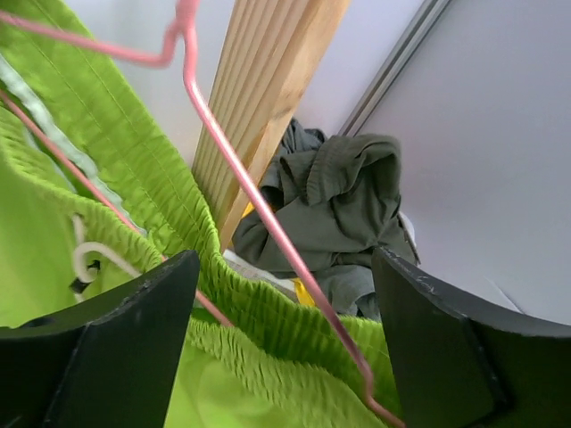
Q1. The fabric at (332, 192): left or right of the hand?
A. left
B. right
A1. B

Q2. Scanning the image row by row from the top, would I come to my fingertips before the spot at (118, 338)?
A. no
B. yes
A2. B

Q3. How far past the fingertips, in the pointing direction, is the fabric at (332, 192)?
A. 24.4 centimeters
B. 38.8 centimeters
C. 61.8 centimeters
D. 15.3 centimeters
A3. A

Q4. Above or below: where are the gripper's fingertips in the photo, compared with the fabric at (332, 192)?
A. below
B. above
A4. A

